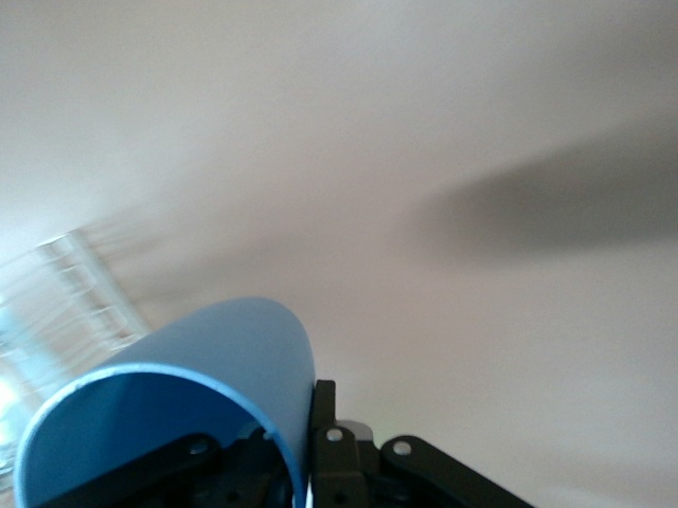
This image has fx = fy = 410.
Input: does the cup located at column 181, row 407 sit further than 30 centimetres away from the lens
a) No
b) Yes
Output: a)
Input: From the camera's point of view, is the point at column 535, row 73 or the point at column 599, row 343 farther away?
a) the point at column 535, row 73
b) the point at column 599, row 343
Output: b)
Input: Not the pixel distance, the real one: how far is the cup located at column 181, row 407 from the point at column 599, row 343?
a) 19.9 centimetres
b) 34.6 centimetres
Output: b)
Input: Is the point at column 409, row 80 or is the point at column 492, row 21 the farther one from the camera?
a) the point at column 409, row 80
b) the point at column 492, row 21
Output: a)
